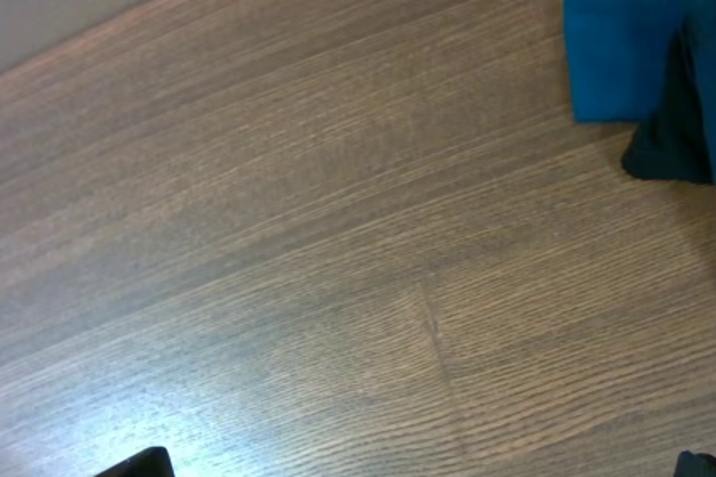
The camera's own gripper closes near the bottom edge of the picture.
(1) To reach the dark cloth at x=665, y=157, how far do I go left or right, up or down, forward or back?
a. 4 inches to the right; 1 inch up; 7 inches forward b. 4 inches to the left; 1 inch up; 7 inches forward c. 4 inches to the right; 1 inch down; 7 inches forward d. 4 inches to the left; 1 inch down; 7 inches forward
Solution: a
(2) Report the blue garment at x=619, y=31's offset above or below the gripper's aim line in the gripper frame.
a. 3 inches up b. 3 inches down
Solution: a
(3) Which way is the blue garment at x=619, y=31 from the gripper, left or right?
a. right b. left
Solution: a
